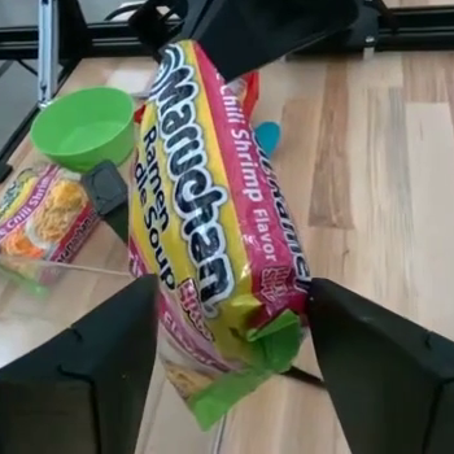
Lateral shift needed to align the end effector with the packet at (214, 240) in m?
That's 0.006 m to the left.
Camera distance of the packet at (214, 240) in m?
Looks like 0.103 m.
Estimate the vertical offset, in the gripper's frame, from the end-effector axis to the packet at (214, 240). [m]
Roughly 0.016 m up.
